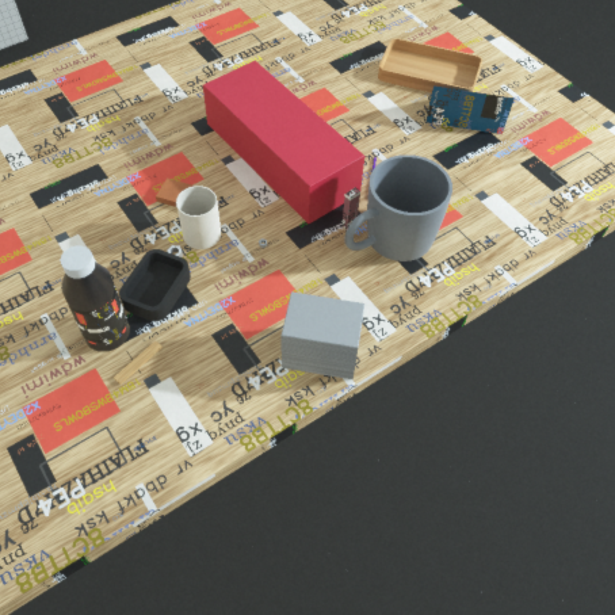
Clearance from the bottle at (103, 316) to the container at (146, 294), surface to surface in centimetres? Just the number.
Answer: 0.9
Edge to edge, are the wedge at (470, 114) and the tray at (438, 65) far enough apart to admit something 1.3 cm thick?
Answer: No.
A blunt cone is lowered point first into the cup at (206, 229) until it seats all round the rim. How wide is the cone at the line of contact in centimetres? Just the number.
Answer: 4.5
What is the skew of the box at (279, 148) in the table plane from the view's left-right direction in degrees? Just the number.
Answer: 52
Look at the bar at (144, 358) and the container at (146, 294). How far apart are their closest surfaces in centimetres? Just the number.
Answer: 2.7
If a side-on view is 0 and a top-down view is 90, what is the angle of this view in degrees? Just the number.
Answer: 57
